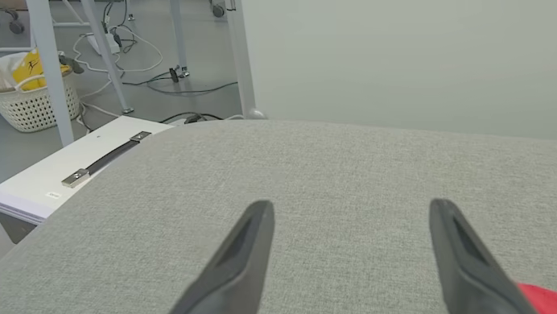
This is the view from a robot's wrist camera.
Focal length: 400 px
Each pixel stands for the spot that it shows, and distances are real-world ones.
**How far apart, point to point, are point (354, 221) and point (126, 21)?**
101.3 inches

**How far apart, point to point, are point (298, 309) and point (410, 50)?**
19.4 inches

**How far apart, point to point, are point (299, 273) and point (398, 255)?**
2.8 inches

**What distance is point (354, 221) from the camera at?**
11.7 inches

